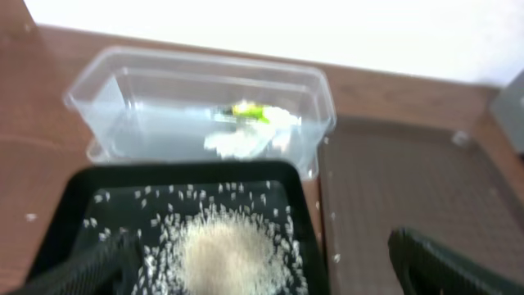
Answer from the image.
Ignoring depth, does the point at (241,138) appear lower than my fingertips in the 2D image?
No.
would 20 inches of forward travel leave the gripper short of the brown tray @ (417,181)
No.
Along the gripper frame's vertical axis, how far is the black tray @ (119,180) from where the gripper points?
You'd move 4.4 inches down.
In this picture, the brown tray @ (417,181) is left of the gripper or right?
Easy: right.
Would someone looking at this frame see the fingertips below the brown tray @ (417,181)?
Yes.
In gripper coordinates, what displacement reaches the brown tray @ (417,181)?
Move the gripper 9.3 inches right, 6.0 inches down and 10.7 inches forward.
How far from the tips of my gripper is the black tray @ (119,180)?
About 11.8 inches straight-line.
